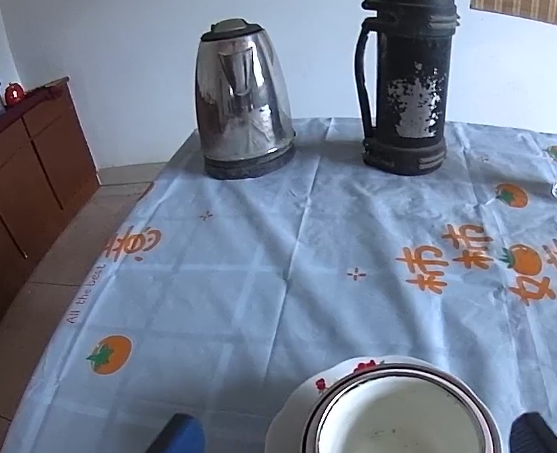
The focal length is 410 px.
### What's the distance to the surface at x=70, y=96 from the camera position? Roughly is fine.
I'd estimate 86 inches.

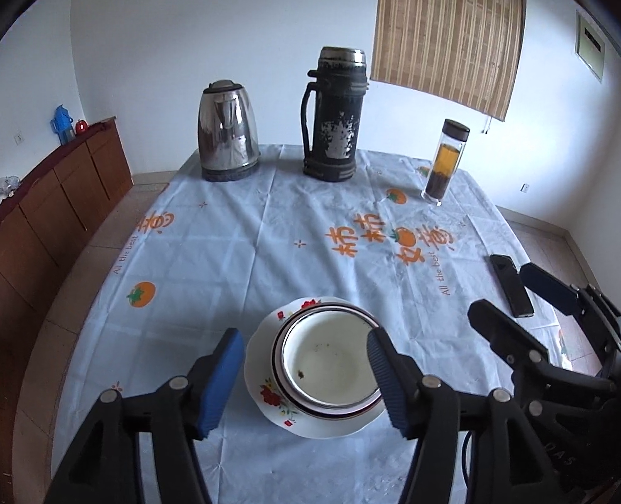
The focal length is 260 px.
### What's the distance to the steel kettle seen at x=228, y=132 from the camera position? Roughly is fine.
I'd estimate 21 inches.

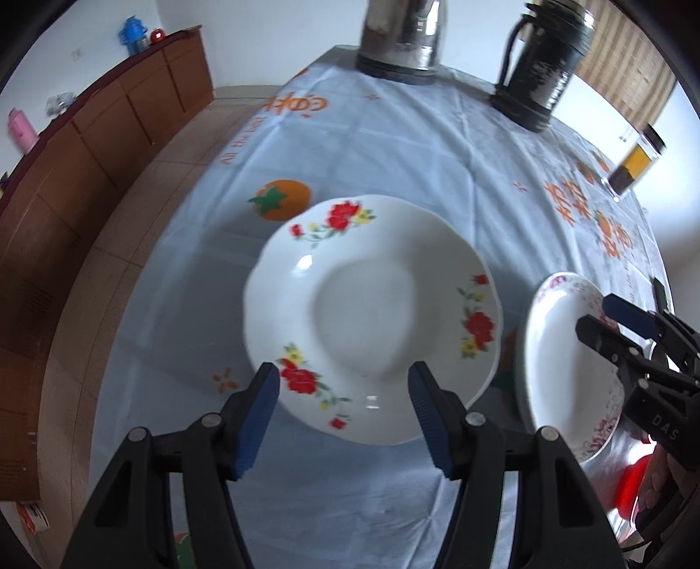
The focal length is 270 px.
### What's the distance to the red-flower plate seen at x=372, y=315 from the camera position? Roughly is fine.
I'd estimate 8 inches.

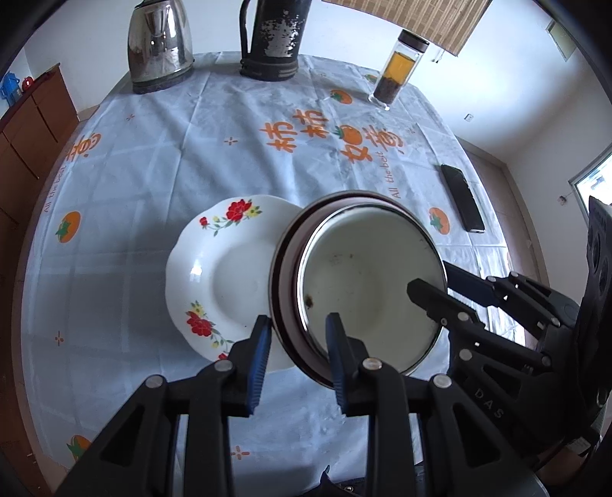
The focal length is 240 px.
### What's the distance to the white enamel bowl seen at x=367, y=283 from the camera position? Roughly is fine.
I'd estimate 7 inches.

